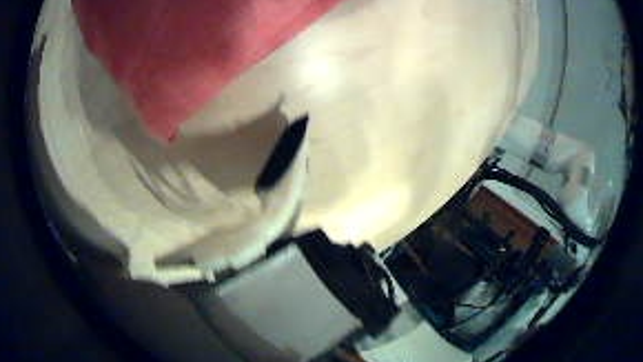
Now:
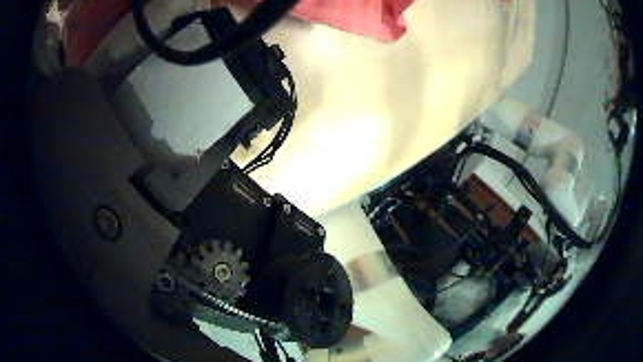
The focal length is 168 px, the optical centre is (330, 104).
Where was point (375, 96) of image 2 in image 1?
[407, 170]
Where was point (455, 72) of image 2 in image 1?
[484, 113]
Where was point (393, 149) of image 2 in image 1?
[419, 209]
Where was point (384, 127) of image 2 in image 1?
[413, 195]
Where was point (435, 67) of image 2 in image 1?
[468, 116]
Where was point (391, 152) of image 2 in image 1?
[416, 212]
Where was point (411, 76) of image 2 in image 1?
[445, 135]
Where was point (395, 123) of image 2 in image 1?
[424, 187]
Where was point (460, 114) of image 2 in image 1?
[483, 151]
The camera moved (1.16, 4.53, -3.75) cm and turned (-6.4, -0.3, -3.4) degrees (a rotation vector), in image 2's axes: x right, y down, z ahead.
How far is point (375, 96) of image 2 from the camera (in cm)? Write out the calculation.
Match in image 1: (407, 170)
Lens distortion: too large to triangulate
Depth by eye ~ 15.2 cm
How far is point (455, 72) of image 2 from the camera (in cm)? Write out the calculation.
Match in image 1: (484, 113)
Lens distortion: too large to triangulate
Depth by eye ~ 18.1 cm
